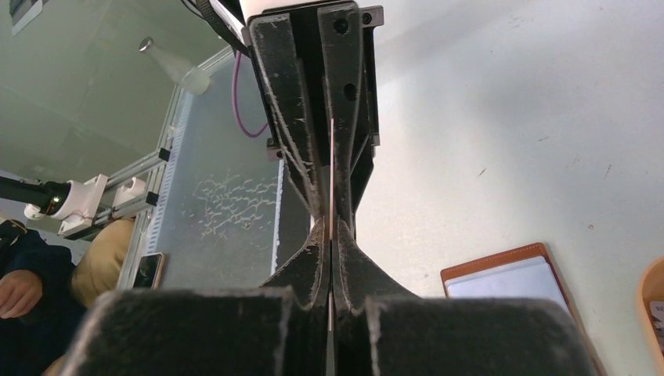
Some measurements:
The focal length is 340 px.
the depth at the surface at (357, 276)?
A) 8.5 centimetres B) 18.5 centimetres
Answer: A)
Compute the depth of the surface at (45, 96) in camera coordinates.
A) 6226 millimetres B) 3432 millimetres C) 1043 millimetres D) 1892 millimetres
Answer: C)
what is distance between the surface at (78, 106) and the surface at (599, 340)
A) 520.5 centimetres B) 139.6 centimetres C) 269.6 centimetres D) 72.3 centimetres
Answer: B)
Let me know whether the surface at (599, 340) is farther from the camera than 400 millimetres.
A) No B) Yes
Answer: A)
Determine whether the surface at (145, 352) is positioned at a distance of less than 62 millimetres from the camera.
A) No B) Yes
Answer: B)
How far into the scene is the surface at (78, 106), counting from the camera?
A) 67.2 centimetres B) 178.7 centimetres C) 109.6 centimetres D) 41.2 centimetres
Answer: C)
